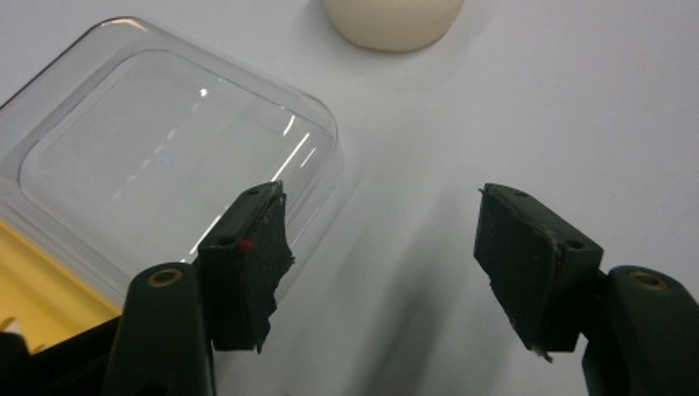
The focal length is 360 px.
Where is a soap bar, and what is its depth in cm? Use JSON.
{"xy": [393, 20], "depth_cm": 14.5}
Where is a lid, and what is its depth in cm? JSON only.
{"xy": [165, 155], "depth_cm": 15.6}
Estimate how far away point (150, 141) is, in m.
0.159
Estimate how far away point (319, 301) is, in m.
0.128
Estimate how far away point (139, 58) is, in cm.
17.9
